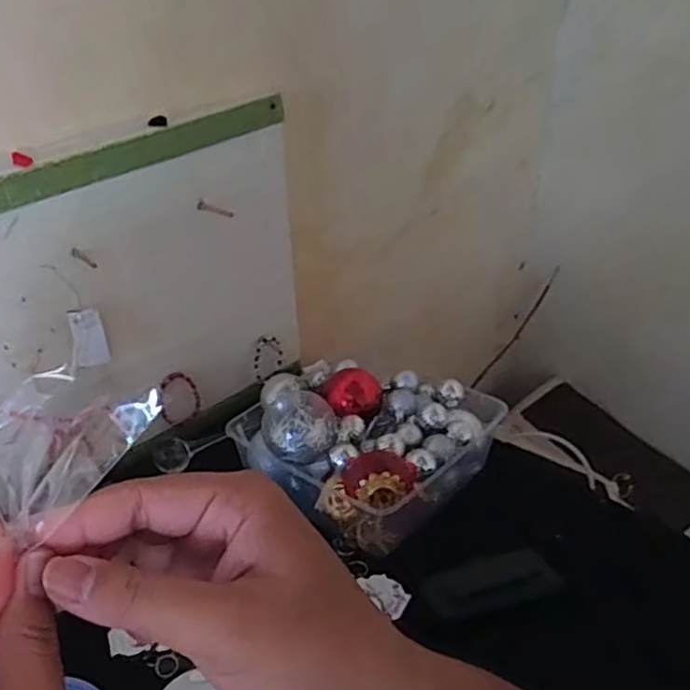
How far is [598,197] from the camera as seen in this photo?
1.13 m

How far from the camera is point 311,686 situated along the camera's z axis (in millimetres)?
200

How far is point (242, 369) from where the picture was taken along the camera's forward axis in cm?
78.1

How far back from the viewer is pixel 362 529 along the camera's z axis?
0.57m

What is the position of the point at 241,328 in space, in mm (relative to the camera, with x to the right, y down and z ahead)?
(-122, -10, 768)

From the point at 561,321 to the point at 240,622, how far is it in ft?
3.93

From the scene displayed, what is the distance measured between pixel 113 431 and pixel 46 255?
0.19 meters

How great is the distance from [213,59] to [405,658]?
68.3 cm

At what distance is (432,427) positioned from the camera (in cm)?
60.7

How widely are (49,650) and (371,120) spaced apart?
0.83 meters

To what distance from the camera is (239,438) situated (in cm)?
61.0

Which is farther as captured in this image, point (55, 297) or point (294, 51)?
point (294, 51)

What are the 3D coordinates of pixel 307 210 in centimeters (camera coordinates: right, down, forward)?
(-5.8, -15.9, 92.3)

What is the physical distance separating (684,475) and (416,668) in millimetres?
1008

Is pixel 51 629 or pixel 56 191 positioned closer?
pixel 51 629

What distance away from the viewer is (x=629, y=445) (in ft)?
3.76

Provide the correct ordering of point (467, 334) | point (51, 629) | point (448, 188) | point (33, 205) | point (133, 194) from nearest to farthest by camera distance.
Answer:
point (51, 629)
point (33, 205)
point (133, 194)
point (448, 188)
point (467, 334)

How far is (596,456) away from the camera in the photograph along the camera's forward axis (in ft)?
3.81

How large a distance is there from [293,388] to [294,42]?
1.338 ft

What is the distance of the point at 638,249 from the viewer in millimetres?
1114

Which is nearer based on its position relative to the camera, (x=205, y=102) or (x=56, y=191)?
(x=56, y=191)

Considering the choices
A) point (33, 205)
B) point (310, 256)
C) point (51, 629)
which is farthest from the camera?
point (310, 256)

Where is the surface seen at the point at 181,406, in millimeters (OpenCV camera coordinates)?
(-187, 74, 737)
